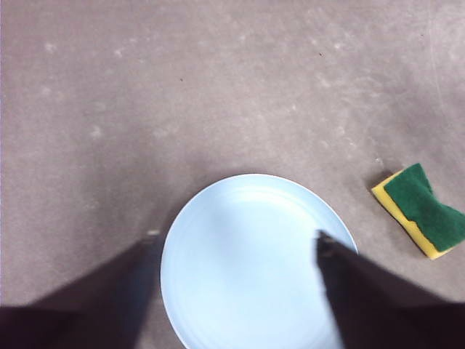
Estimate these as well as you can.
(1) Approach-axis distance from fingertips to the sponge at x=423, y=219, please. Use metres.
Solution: 0.234 metres.
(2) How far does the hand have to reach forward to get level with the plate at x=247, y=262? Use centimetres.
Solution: Around 18.0 centimetres to go.
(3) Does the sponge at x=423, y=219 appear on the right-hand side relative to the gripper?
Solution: yes
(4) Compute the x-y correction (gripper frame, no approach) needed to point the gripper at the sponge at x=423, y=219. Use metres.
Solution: It's 0.211 metres right and 0.110 metres down in the gripper's frame.
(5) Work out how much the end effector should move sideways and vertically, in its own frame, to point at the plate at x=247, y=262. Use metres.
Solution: To center the plate at x=247, y=262 on the tool axis, the gripper moves 0.008 metres right and 0.131 metres down.
